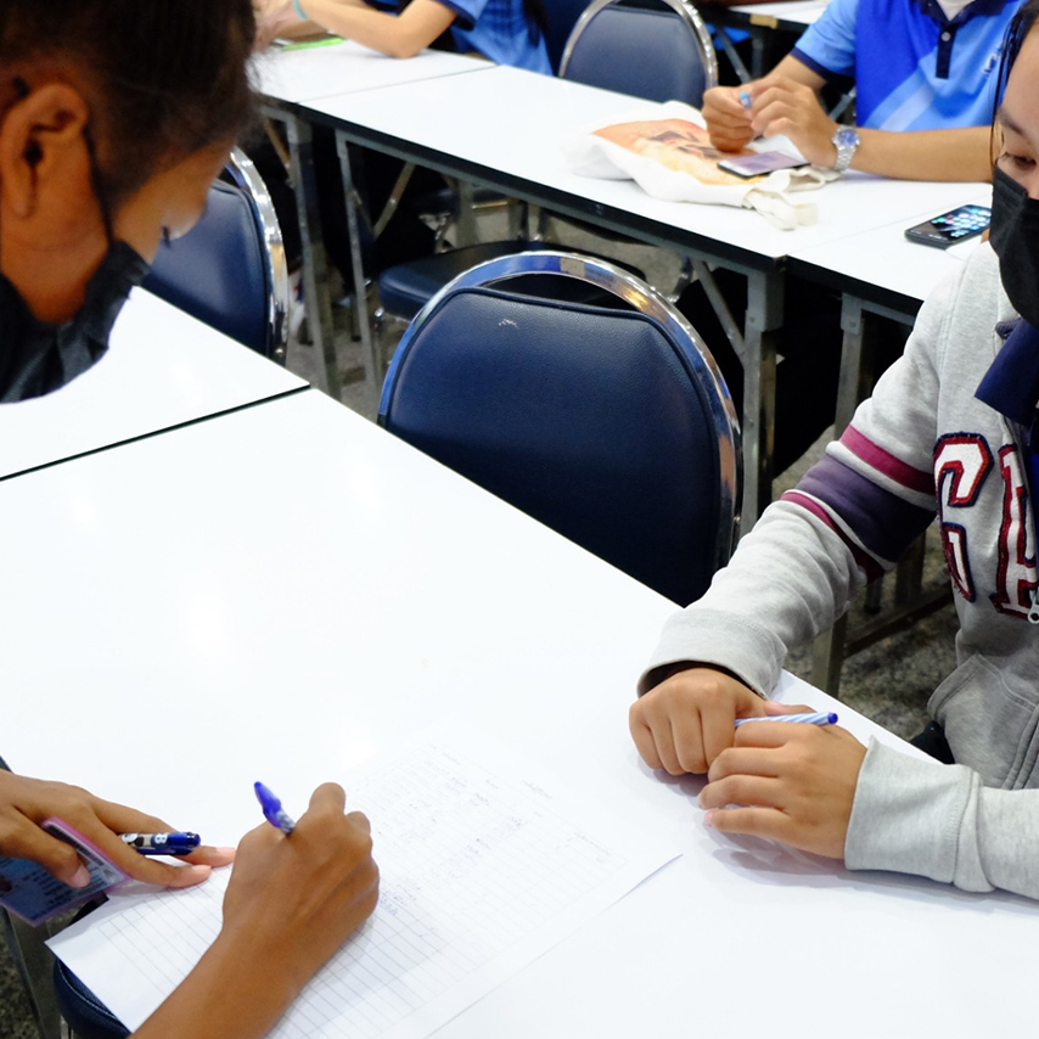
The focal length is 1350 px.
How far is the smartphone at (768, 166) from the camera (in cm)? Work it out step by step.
Edge pixels: (721, 169), (800, 158)
Physical size parallel to the image plane ≈ 13.9 cm
Apparent size = √((800 − 721)² + (169 − 158)²) = 80 px
Depth = focal length × physical size / apparent size = 1350 × 13.9 / 80 = 234.6 cm
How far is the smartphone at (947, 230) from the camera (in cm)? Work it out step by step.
Edge pixels: (910, 241), (990, 208)
Physical size parallel to the image plane ≈ 13.2 cm
Apparent size = √((990 − 910)² + (241 − 208)²) = 87 px
Depth = focal length × physical size / apparent size = 1350 × 13.2 / 87 = 204.8 cm
